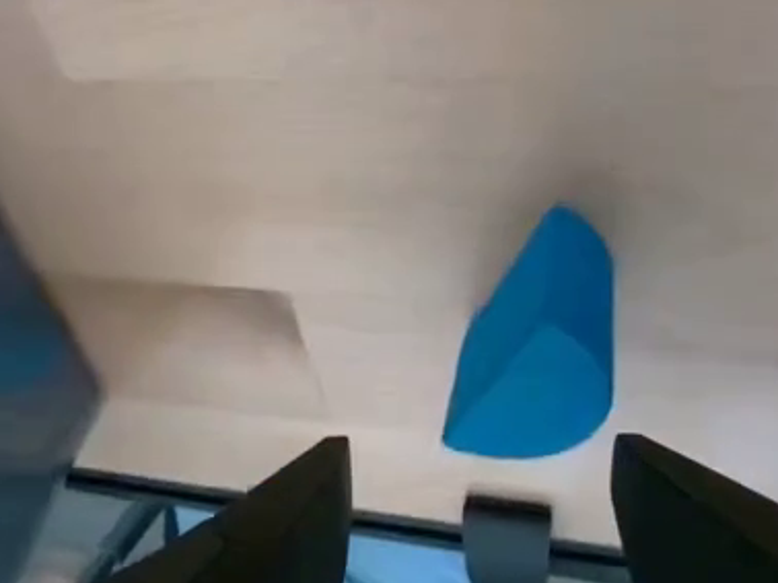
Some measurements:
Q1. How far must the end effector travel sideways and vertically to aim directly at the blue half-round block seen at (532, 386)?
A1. Shift 0.8 centimetres right and 1.3 centimetres up.

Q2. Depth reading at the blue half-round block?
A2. I'd say 10.5 centimetres.

